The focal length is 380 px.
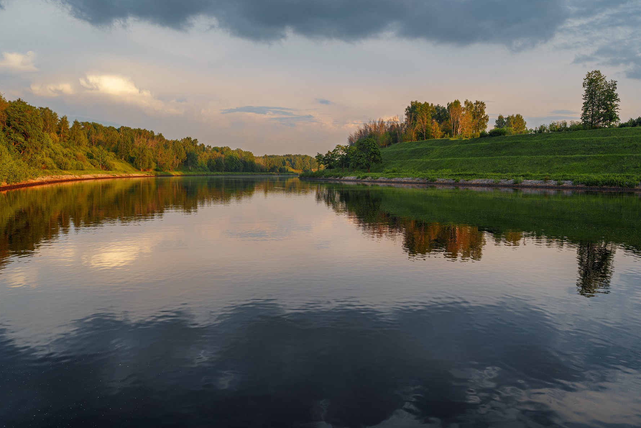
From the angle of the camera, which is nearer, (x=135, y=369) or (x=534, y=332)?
(x=135, y=369)

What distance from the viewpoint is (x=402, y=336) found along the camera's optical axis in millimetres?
10220

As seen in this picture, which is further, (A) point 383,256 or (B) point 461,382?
(A) point 383,256

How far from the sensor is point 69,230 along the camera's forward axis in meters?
26.8

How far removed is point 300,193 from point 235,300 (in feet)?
190

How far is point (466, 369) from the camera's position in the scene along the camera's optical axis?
28.0ft

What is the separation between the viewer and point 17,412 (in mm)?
7120

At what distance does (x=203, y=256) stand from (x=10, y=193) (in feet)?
172

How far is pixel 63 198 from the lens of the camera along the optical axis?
1949 inches

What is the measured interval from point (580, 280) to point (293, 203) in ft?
123

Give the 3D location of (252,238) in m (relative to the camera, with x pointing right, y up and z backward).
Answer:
(-4.36, -1.57, -24.68)

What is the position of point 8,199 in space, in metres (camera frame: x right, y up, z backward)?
(-36.90, 1.71, -45.81)

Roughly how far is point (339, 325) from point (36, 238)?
22.0m

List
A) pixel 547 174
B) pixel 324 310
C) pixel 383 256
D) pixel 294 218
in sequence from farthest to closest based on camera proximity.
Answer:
1. pixel 547 174
2. pixel 294 218
3. pixel 383 256
4. pixel 324 310

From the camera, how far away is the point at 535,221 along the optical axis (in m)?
30.9

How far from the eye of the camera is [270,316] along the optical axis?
11.5m

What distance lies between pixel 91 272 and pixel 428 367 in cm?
1458

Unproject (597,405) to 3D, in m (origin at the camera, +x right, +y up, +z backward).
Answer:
(5.35, -3.70, -7.26)

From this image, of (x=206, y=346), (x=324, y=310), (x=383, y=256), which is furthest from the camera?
(x=383, y=256)

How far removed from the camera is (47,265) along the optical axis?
1738cm

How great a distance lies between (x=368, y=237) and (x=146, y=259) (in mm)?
13020

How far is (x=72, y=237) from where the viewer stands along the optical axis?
24.2m

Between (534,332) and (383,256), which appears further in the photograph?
(383,256)
